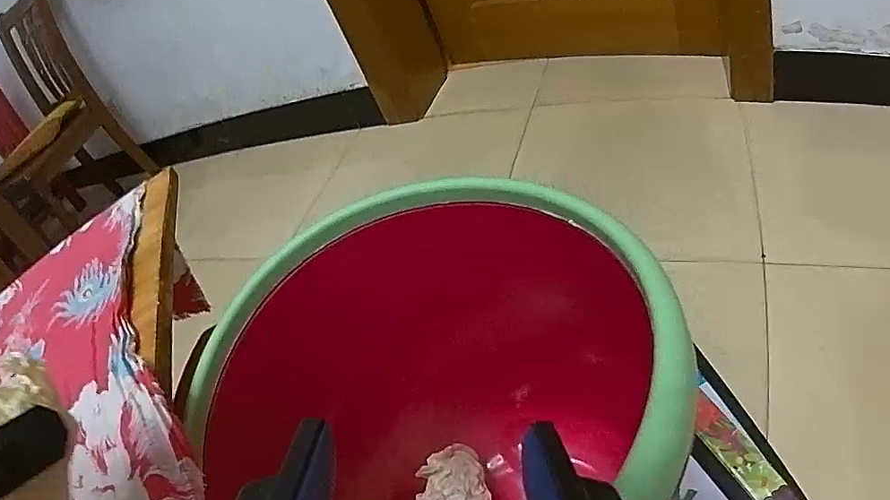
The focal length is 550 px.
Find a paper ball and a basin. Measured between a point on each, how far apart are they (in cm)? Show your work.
Paper ball: pixel (453, 489), depth: about 40.5 cm
Basin: pixel (667, 346), depth: about 17.2 cm
Difference in the image plane: about 14.6 cm
Depth difference = 40.5 - 17.2 = 23.3 cm
Straight-line distance = sqrt(difference in the image plane^2 + depth difference^2) = sqrt(14.6^2 + 23.3^2) = 27.5 cm
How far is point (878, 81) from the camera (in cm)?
82.5
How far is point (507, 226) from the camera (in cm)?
28.9
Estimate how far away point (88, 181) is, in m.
2.006
